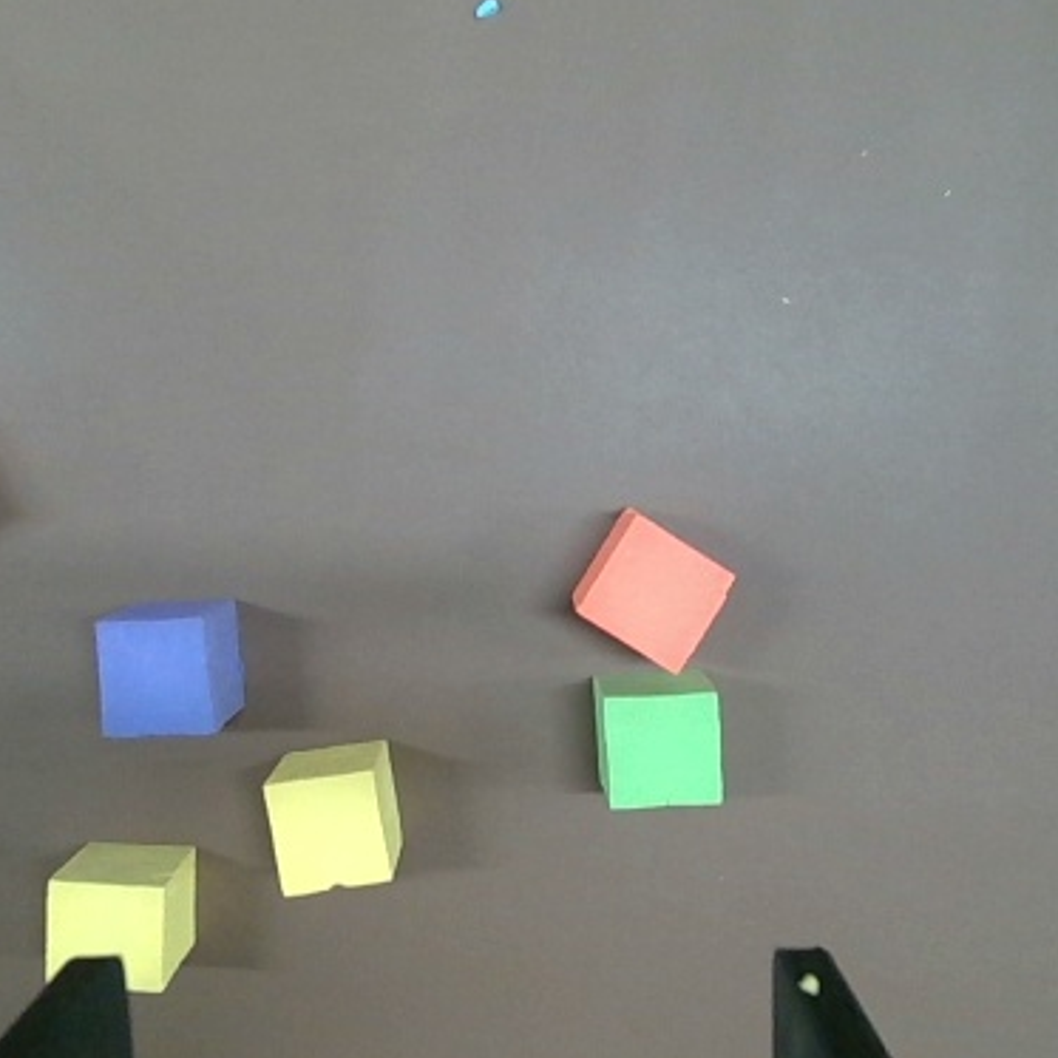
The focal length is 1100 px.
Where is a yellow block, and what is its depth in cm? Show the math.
Pixel: (117, 900)
Edges: (46, 917), (194, 917)
Span in the image = 194 - 46 = 148 px
True span ≈ 7.7 cm
Depth = focal length * true span / span in the image = 1100 * 7.7 / 148 = 57.2 cm
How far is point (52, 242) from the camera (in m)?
0.595
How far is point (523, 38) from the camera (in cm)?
57.7
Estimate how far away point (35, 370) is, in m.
0.603
